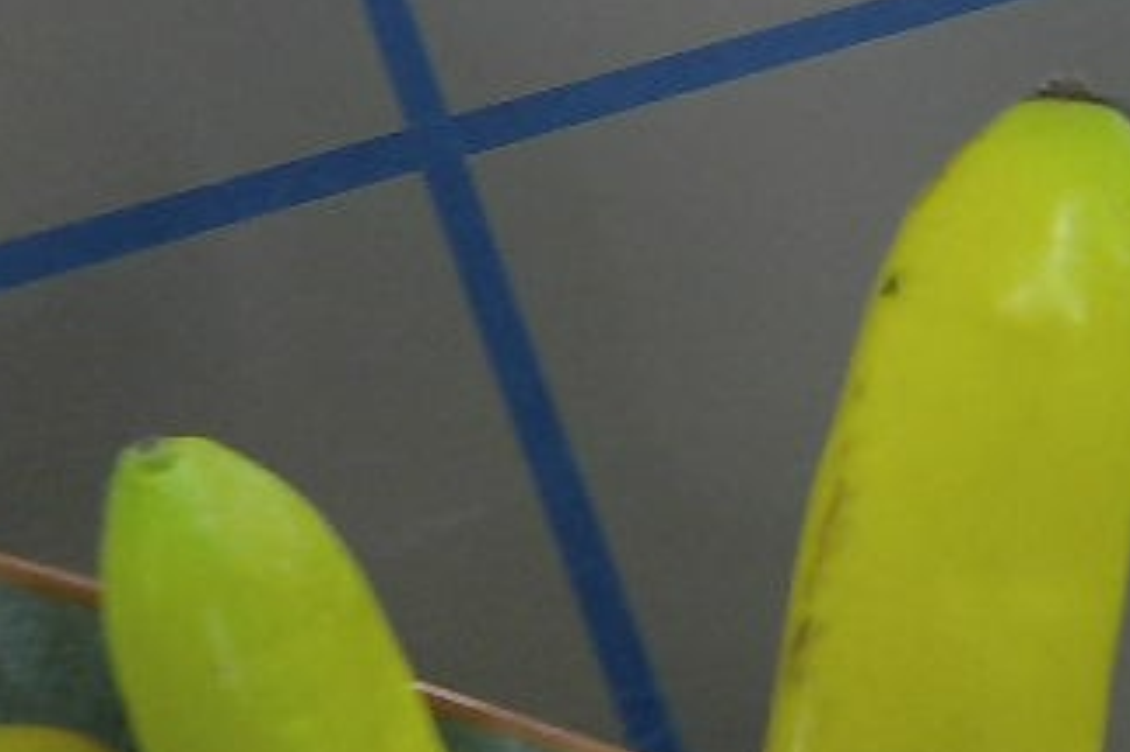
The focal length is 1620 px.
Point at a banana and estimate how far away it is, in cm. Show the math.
Pixel: (977, 494)
Endpoints: (805, 527), (1128, 570)
Size in the image = sqrt((1128 - 805)^2 + (570 - 527)^2) = 326 px
True size: about 3.2 cm
Depth = focal length * true size / size in the image = 1620 * 3.2 / 326 = 15.9 cm
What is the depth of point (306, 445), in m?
0.342
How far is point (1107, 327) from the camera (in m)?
0.164
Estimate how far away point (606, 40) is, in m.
0.386
